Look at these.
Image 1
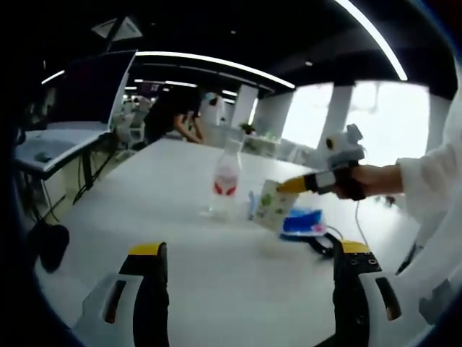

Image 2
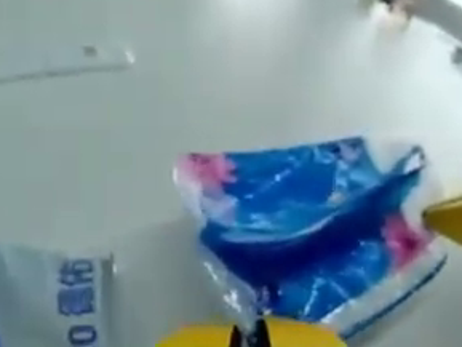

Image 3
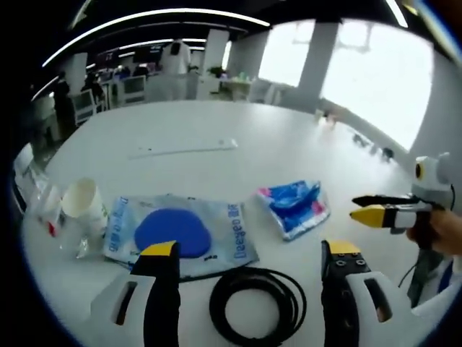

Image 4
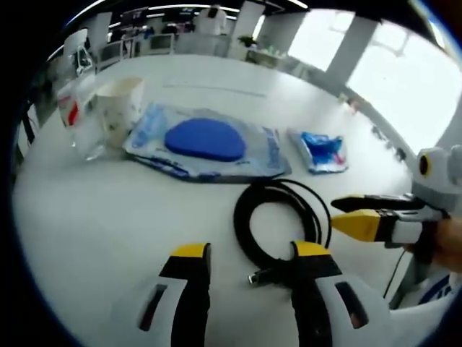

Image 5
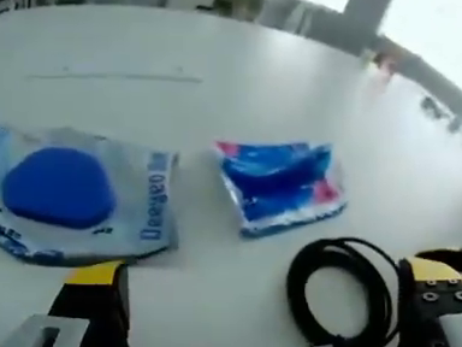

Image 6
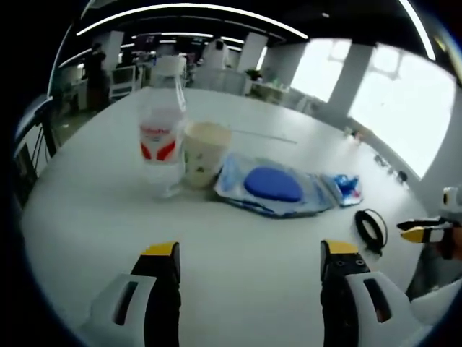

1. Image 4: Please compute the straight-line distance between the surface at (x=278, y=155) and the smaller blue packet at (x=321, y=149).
Roughly 0.118 meters.
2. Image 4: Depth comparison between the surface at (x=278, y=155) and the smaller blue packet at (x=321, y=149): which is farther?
My answer is the smaller blue packet at (x=321, y=149).
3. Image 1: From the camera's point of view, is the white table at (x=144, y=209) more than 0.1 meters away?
Yes
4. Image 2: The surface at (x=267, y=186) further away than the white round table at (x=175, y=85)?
No
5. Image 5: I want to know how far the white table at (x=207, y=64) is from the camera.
Estimated at 0.452 meters.
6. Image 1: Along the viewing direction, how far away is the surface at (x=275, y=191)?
I'd estimate 0.261 meters.
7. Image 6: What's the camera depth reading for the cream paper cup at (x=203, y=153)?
It's about 0.186 meters away.
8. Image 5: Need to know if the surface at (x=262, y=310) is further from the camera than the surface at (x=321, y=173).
No
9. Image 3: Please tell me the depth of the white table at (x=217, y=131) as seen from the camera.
Approximately 0.481 meters.
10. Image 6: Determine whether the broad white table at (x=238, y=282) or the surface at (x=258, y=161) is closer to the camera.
The broad white table at (x=238, y=282) is closer.
